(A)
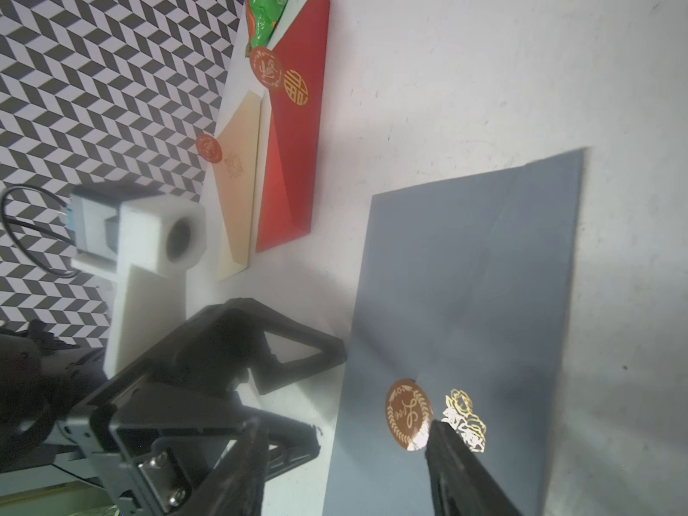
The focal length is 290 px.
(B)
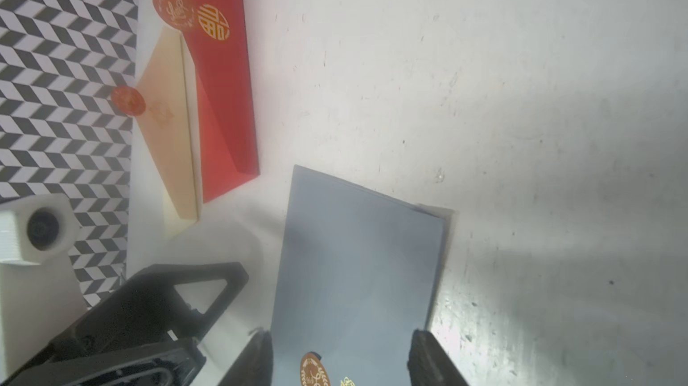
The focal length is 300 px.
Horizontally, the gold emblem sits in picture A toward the right.
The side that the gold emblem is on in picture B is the left.
